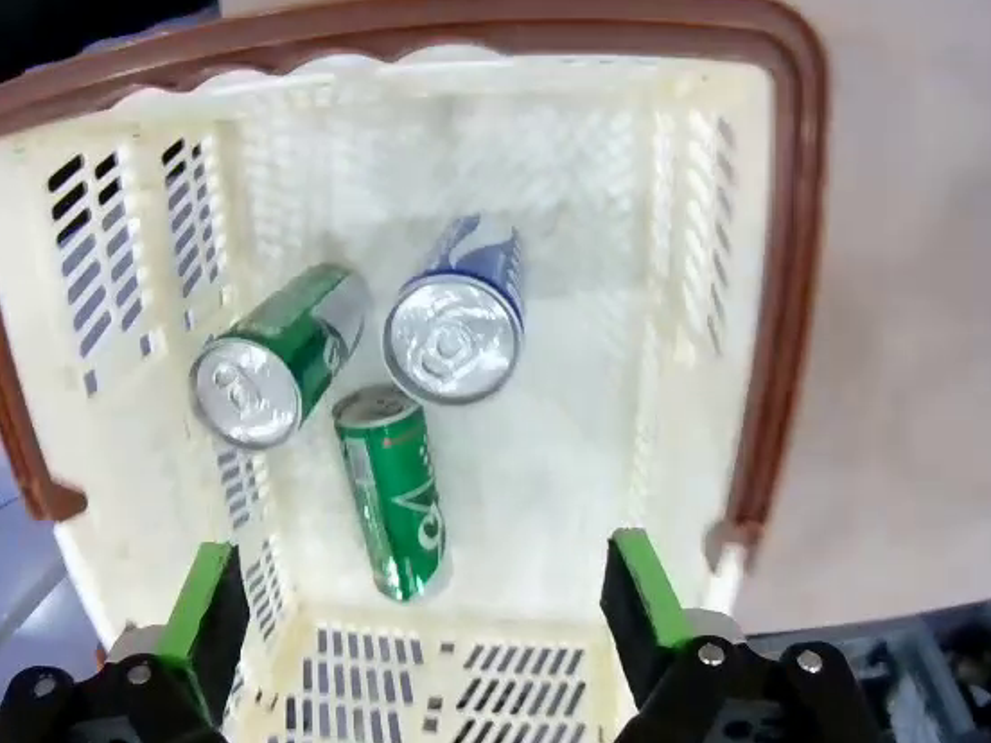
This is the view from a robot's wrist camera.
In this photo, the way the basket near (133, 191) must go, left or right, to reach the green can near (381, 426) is right.
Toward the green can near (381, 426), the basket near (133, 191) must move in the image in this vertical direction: down.
